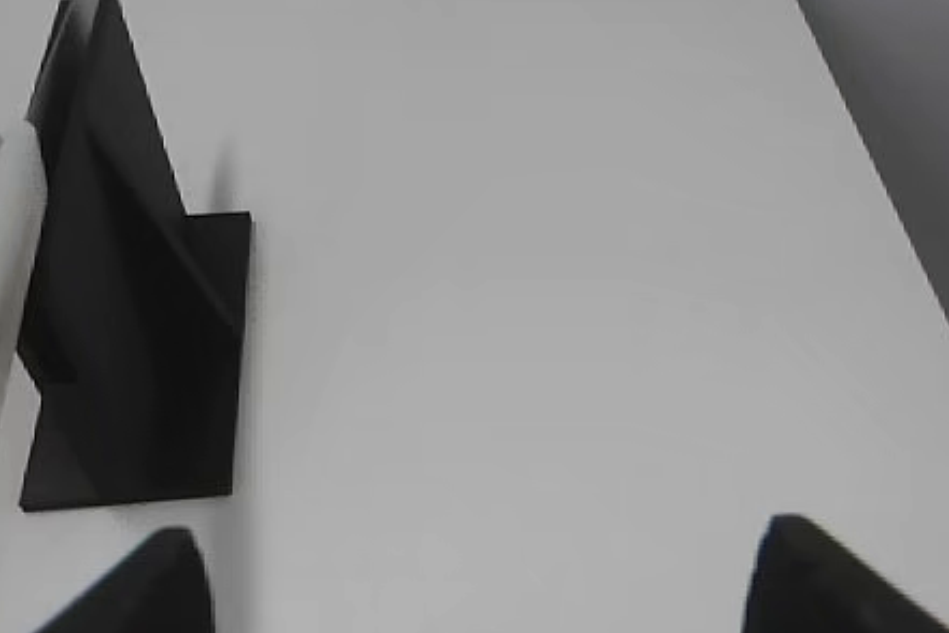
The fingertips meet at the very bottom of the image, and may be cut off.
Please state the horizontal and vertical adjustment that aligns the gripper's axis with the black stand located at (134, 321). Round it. 12 cm to the left, then 7 cm down.
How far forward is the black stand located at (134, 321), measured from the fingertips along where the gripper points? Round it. 27 cm.
